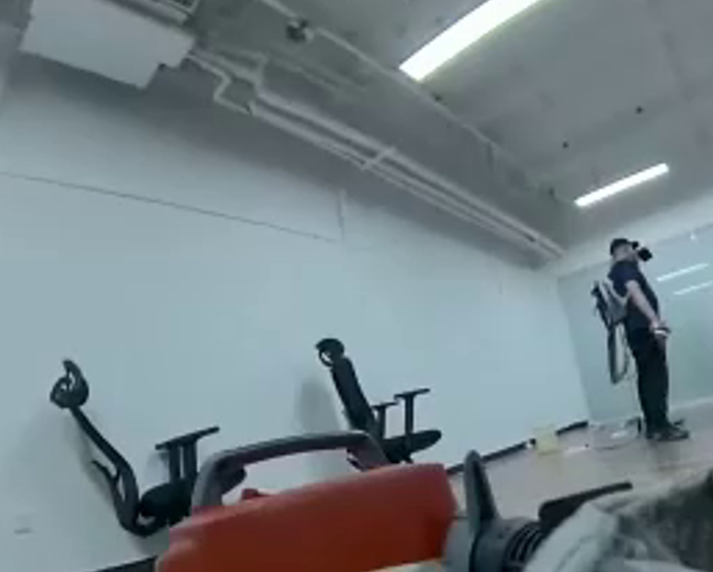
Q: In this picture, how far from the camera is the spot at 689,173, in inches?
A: 187.0in
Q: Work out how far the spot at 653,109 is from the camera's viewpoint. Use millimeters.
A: 4290mm
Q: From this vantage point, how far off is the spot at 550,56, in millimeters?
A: 3753mm
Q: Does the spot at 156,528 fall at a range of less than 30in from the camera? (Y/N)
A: N
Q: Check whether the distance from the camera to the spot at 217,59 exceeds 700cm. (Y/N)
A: N
